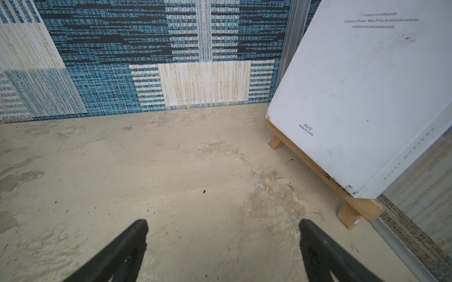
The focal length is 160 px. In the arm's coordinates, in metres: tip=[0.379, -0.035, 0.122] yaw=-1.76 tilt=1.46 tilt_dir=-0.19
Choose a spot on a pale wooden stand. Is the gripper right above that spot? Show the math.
Pale wooden stand: at (357, 209)
Spot straight below the gripper: below the image
Gap right in the image ~ 0.148 m
Gap up in the image ~ 0.058 m
Image right, in the arm's axes = (cos(yaw), sin(yaw)) = (cos(-1.76), sin(-1.76)) = (-0.188, -0.982)
Image up, in the arm's axes = (-sin(yaw), cos(yaw)) = (0.982, -0.188)
Move = gap right * image right + gap up * image up = 0.148 * (-0.188, -0.982) + 0.058 * (0.982, -0.188) = (0.029, -0.156) m
New position = tip + move = (0.379, -0.035) + (0.029, -0.156) = (0.408, -0.191) m
Length of the move = sqrt(0.029**2 + (-0.156)**2) = 0.159 m
Lined up (within 0.02 m)? 0.159 >= 0.02, so no
